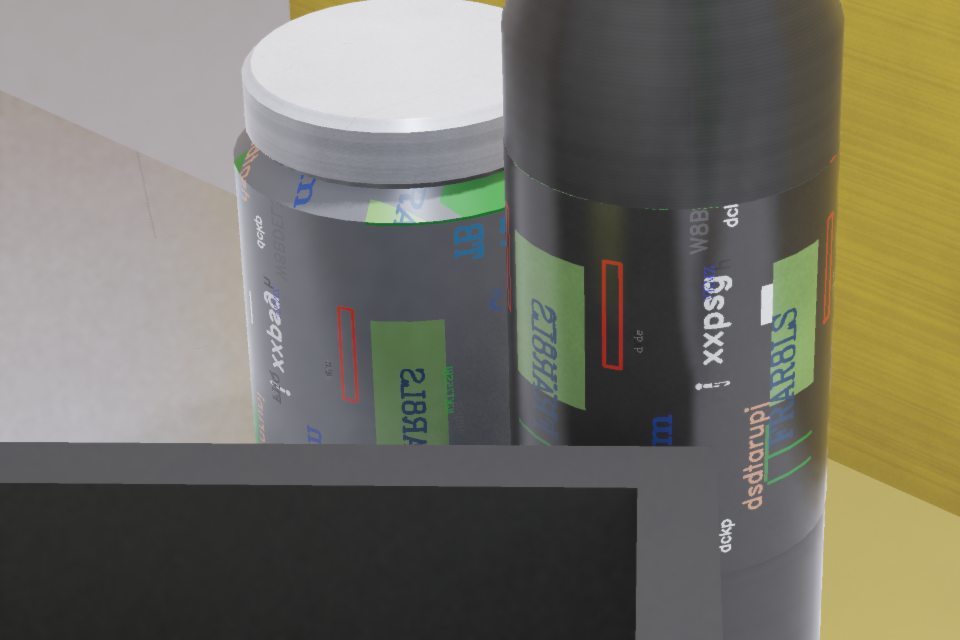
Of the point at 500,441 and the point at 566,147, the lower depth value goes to the point at 566,147.
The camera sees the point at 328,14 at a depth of 577 millimetres.
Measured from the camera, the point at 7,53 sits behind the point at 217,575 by 2560 millimetres.
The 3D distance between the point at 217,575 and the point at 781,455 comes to 104 millimetres.
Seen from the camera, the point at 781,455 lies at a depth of 498 millimetres.
